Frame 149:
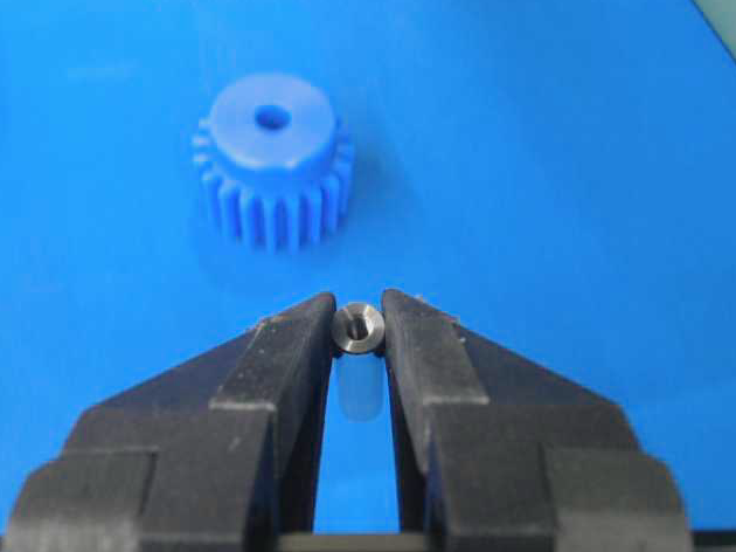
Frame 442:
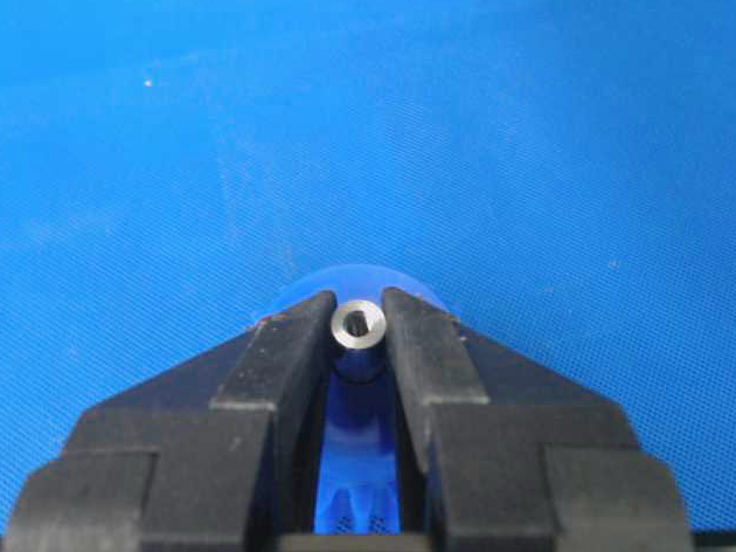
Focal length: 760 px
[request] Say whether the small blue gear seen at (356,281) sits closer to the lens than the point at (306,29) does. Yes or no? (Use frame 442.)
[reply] yes
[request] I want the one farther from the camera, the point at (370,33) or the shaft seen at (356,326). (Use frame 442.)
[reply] the point at (370,33)
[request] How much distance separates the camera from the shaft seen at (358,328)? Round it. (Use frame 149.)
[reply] 0.15m
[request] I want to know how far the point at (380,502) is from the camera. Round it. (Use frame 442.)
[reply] 0.17m
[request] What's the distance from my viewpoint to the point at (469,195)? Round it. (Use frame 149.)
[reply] 0.33m
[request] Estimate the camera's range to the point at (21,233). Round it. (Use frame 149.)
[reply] 0.31m
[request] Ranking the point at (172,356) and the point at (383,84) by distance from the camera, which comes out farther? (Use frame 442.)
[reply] the point at (383,84)
